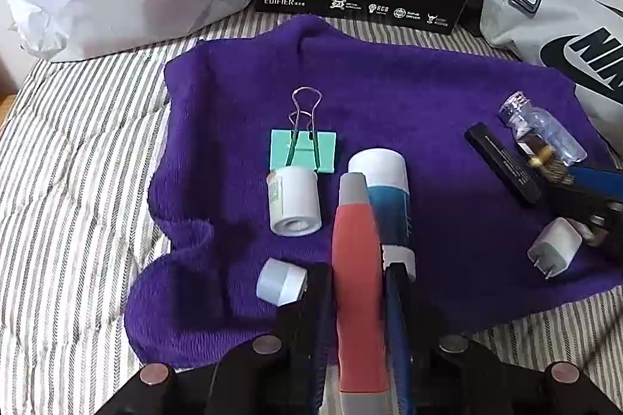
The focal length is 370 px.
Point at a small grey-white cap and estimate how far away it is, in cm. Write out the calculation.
Location: (282, 280)
Edges: (275, 306), (287, 262)
Size in the image = √((287 − 275)² + (306 − 262)²) = 46 px
Actual size ≈ 2.3 cm
Distance = focal length × actual size / size in the image = 370 × 2.3 / 46 = 18.5 cm
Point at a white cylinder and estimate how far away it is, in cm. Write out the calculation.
Location: (295, 201)
Edges: (291, 165), (296, 237)
Size in the image = √((296 − 291)² + (237 − 165)²) = 72 px
Actual size ≈ 4.1 cm
Distance = focal length × actual size / size in the image = 370 × 4.1 / 72 = 21.1 cm
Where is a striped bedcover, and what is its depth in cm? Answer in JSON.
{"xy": [63, 184], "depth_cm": 19.9}
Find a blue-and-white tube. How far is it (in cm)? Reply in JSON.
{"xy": [390, 196], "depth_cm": 19.9}
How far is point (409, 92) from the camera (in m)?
0.294
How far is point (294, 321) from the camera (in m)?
0.088
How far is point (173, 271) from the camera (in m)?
0.152
